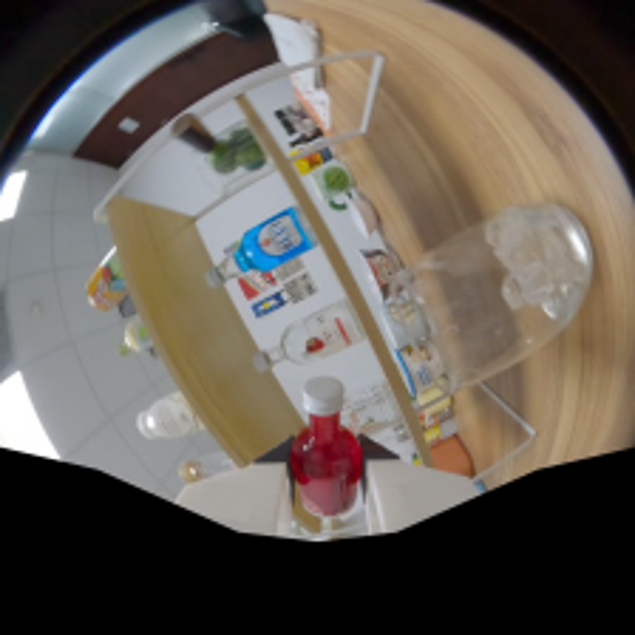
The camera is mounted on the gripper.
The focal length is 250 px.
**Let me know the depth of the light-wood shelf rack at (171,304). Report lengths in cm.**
The light-wood shelf rack at (171,304) sits about 22.2cm away.

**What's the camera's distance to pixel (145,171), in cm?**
183.9cm.

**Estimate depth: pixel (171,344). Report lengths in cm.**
Depth: 19.9cm.

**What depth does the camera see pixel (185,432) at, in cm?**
I'd say 22.8cm.

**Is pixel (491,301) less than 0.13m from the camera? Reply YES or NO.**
YES

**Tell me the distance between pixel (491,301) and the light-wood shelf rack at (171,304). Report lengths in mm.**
That's roughly 259mm.

